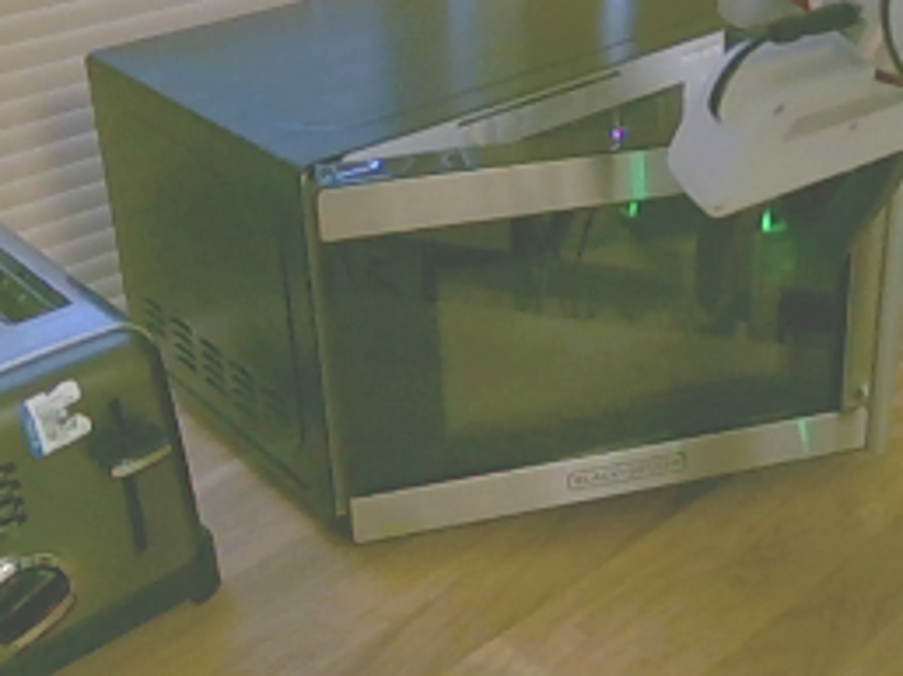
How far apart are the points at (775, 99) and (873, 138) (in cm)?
9.5
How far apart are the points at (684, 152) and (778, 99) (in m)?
0.05
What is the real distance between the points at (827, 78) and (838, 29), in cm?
2.1
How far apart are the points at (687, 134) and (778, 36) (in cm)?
6.4
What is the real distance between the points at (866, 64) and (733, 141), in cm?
6.9
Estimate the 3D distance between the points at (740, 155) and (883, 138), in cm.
10.1
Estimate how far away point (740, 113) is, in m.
0.57
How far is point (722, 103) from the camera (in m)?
0.57
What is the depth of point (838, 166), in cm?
64.1
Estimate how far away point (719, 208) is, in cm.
60.3
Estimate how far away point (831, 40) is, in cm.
58.8
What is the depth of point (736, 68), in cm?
56.1
